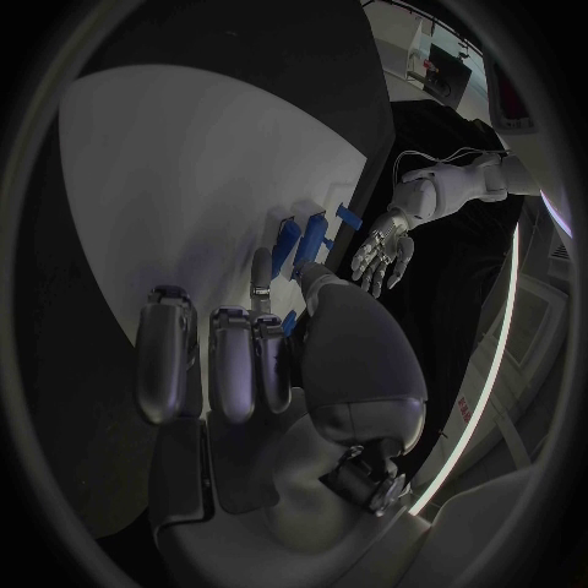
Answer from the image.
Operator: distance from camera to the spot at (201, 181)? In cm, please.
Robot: Its depth is about 7.1 cm.
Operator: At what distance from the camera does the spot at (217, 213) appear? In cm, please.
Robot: It's 9.2 cm away.
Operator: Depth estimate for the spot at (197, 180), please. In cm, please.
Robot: About 6.9 cm.
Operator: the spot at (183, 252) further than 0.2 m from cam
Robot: No
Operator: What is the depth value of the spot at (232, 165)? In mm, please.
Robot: Approximately 81 mm.
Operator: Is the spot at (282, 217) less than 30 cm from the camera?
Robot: Yes
